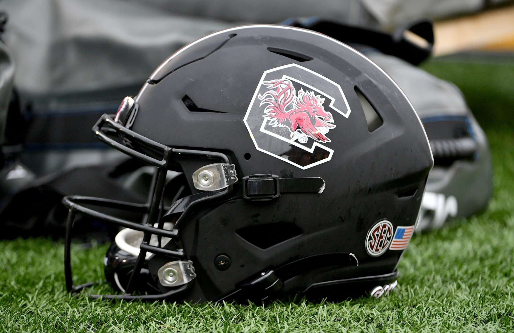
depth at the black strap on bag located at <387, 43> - 42.2 inches
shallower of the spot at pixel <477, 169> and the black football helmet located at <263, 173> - the black football helmet located at <263, 173>
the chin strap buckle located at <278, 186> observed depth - 25.6 inches
